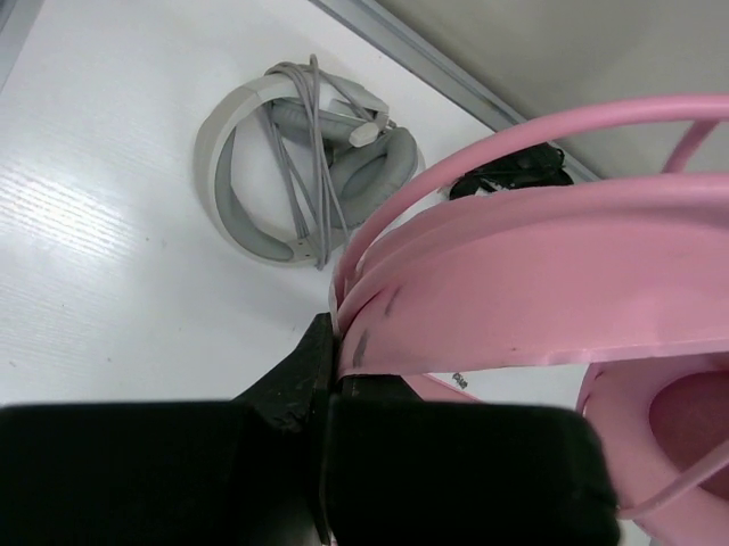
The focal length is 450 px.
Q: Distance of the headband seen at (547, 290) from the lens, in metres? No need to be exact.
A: 0.08 metres, roughly.
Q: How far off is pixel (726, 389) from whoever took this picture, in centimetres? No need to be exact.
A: 17 centimetres or so.
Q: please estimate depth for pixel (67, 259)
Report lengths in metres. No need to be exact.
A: 0.38 metres, roughly.
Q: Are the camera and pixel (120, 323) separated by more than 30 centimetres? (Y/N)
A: Y
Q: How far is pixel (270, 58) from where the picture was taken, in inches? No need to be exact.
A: 17 inches or so.
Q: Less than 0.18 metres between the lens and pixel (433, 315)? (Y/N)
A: Y
